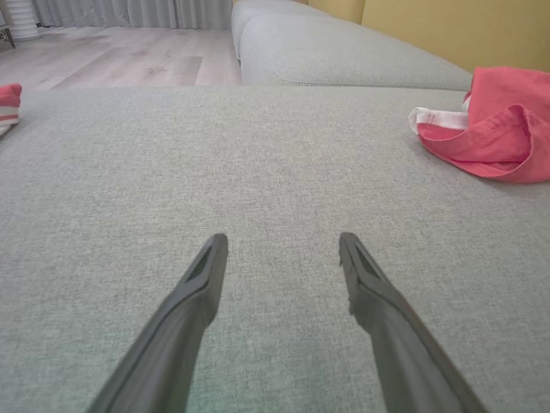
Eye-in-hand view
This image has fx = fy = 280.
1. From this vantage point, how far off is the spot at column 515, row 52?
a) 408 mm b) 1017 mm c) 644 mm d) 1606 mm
c
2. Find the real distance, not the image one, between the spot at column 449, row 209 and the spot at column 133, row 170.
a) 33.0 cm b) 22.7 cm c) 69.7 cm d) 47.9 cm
b
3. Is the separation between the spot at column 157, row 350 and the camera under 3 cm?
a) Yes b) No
b
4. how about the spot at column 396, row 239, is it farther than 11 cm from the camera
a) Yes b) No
a
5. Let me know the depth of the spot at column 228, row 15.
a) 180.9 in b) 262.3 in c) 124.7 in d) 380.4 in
c
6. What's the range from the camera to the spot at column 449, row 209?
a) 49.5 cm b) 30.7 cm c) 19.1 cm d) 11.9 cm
c
